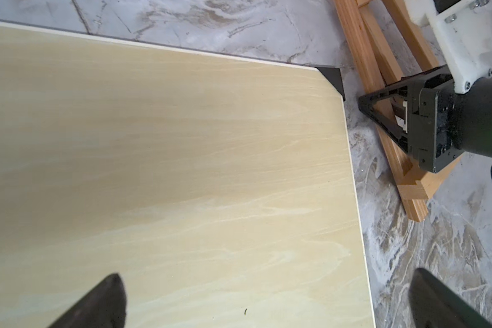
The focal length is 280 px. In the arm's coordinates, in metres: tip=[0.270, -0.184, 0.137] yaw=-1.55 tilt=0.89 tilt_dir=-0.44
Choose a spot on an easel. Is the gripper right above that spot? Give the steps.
Easel: pixel (344, 5)
Spot straight below the gripper: (184, 250)
Error right in the picture ≈ 0.138 m
Error up in the picture ≈ 0.218 m
Picture right, in the arm's axes = (cos(yaw), sin(yaw)) = (cos(-1.55), sin(-1.55)) = (0.021, -1.000)
Picture up, in the arm's axes = (-sin(yaw), cos(yaw)) = (1.000, 0.021)
Move = error right × picture right + error up × picture up = 0.138 × (0.021, -1.000) + 0.218 × (1.000, 0.021) = (0.221, -0.133) m
Goal = tip + move = (0.270, -0.184) + (0.221, -0.133) = (0.491, -0.317) m
Distance to move = √(0.221² + (-0.133)²) = 0.258 m
Lined up (within 0.02 m)? 0.258 ≥ 0.02, so no
